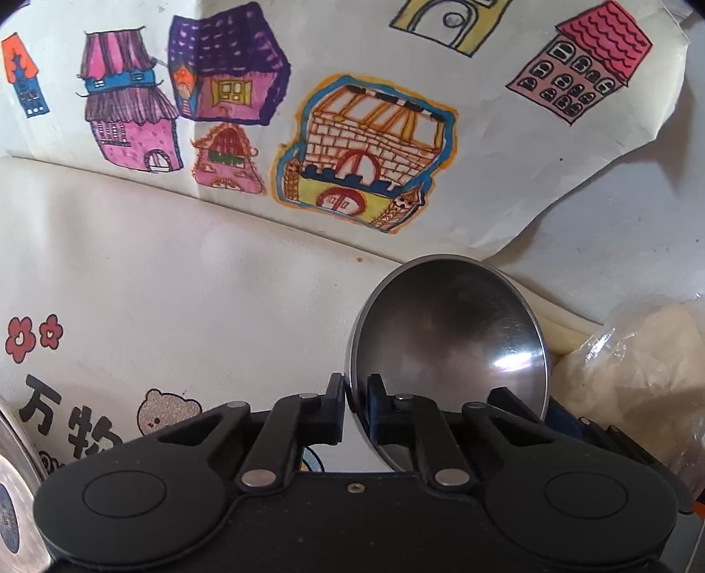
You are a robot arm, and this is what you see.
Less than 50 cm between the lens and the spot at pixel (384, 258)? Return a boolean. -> true
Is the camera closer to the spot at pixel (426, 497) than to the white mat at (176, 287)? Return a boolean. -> true
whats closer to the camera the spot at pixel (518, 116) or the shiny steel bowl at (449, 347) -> the spot at pixel (518, 116)
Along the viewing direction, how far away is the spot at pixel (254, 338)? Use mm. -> 178 mm
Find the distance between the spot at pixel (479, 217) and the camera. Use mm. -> 170 mm
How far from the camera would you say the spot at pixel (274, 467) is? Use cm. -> 6.3 cm
